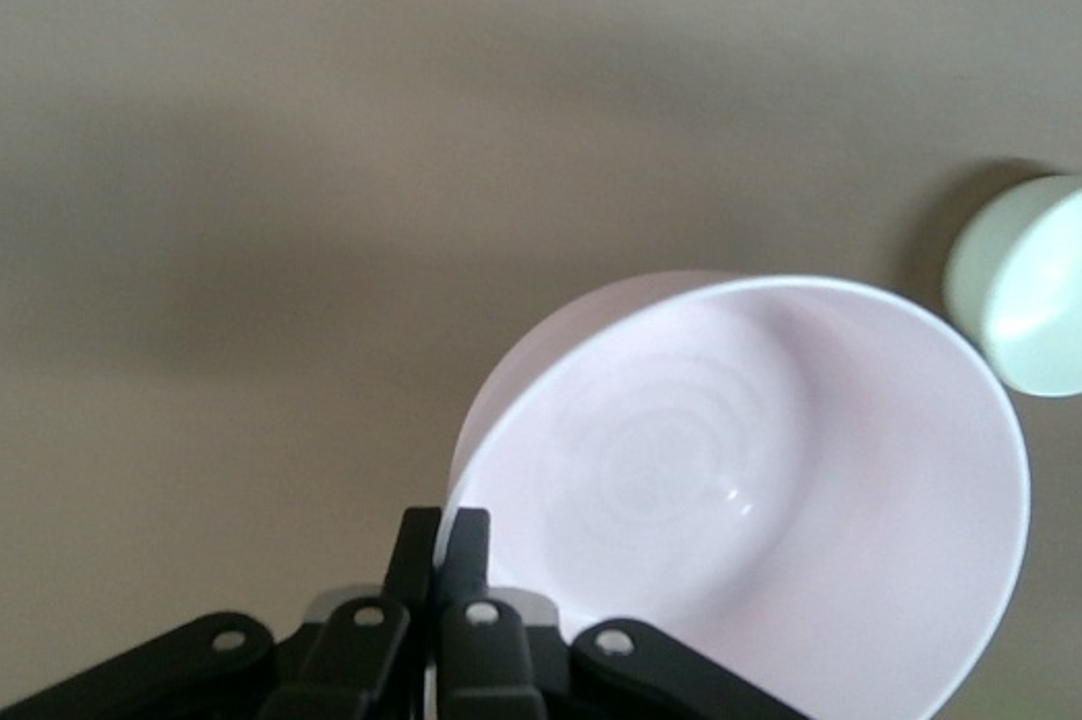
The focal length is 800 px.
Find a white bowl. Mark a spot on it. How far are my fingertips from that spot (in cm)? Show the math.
Where the fingertips would meet: at (444, 587), depth ≈ 16.4 cm
White bowl: at (1060, 284), depth ≈ 42.4 cm
Ahead = object depth − fingertip depth = 42.4 − 16.4 = 26.0 cm
Right of the fingertips ≈ 31.2 cm
Down from the fingertips ≈ -6.2 cm
Straight-line distance = √(ahead² + right² + down²) = √(26.0² + 31.2² + (-6.2)²) = 41.1 cm
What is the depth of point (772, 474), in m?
0.203
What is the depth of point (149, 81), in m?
0.316
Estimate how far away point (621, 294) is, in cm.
15.8
